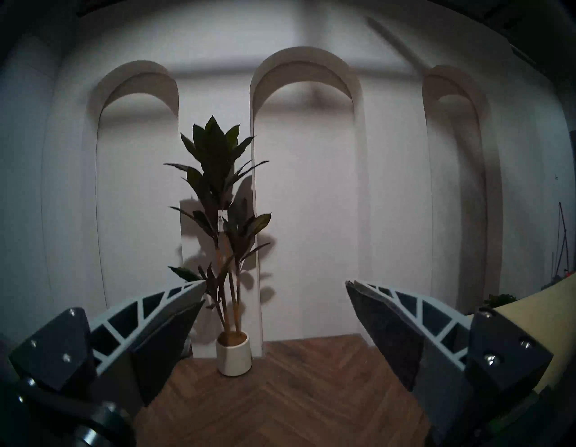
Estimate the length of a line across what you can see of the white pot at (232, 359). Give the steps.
Actual size ≈ 21.7 cm
Opposite edges: (216, 358), (251, 353)
Size in the image = √((251 − 216)² + (358 − 353)²) = 35 px
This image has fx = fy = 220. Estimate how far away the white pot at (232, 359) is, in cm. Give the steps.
Depth = focal length × actual size ÷ size in the image = 220 × 21.7 ÷ 35 = 136.4 cm
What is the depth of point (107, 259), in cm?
156.6
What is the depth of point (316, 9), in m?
1.411
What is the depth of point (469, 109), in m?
1.702
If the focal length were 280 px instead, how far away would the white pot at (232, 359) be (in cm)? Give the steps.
Depth = focal length × actual size ÷ size in the image = 280 × 21.7 ÷ 35 = 173.6 cm
